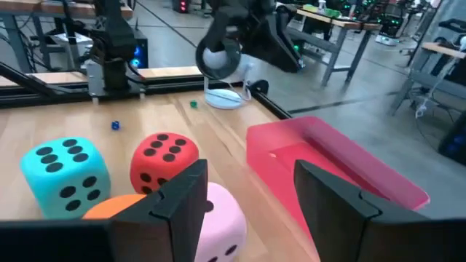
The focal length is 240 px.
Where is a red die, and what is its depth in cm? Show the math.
Location: (167, 152)
Endpoints: (130, 179), (186, 137)
Size in the image = sqrt((186 - 130)^2 + (179 - 137)^2) = 70 px
Actual size ≈ 9.8 cm
Distance from the camera = focal length * actual size / size in the image = 240 * 9.8 / 70 = 33.6 cm
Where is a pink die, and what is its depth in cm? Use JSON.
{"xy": [223, 231], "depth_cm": 24.3}
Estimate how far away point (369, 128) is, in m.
2.419
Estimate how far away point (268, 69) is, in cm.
353.7
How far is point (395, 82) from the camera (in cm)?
380.6
